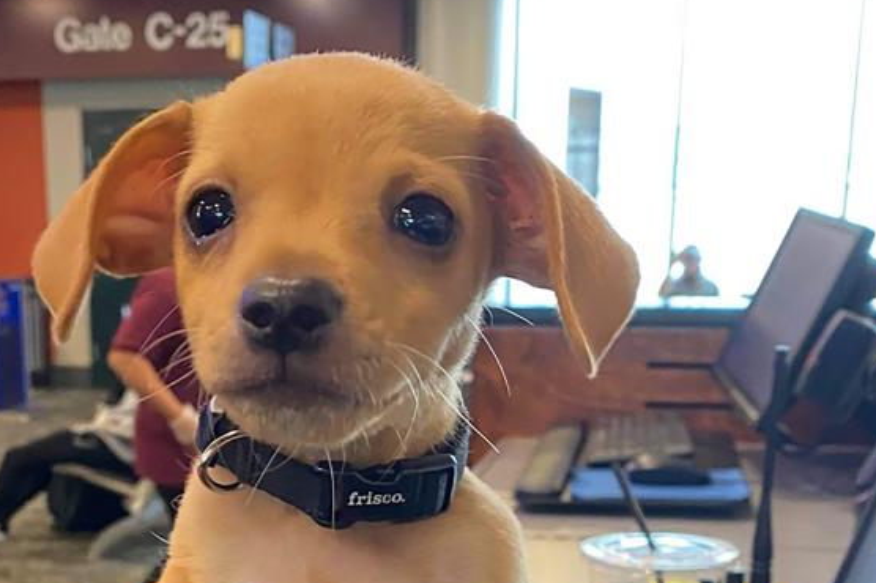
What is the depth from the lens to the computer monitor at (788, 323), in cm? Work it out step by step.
Edge pixels: (861, 225), (750, 422)
Physical span across the line of sight ≈ 41.3 cm
Apparent span = √((861 - 750)² + (422 - 225)²) = 226 px
Focal length ≈ 1120 px
Distance from the camera = focal length · physical span / apparent span = 1120 · 41.3 / 226 = 204.7 cm
